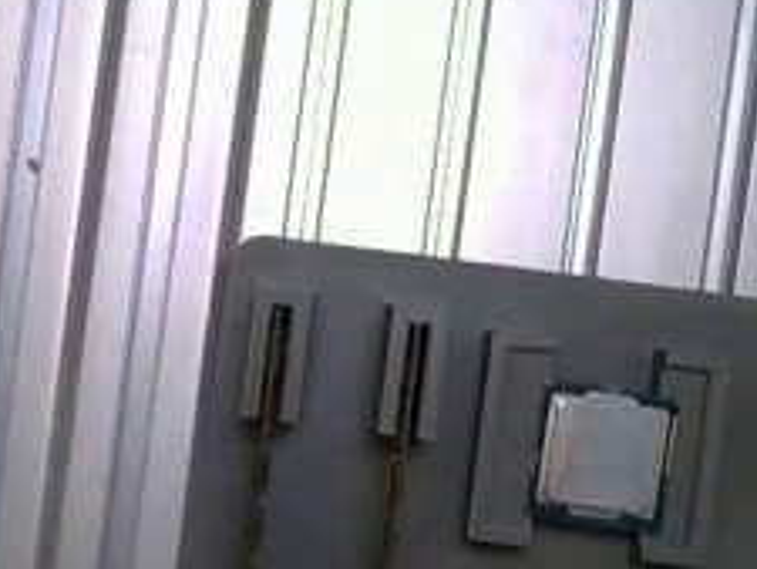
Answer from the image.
Prompt: I'm curious how wide the small chip is. In millimeters, please. Roughly is fine.
Response: 33

Prompt: distance from camera to the small chip? In millimeters, please. Roughly is fine.
Response: 355

